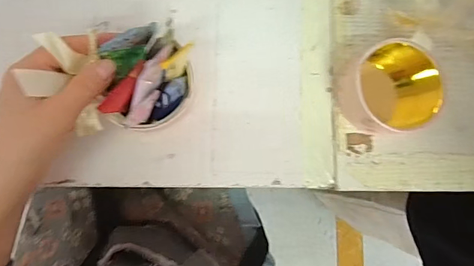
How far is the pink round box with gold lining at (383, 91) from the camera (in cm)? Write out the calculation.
Endpoints: (336, 85), (443, 85)
Actual size ≈ 9.9 cm
Apparent size = 443 − 336 = 107 px
Focal length ≈ 380 px
Distance = focal length × actual size / apparent size = 380 × 9.9 / 107 = 35.2 cm
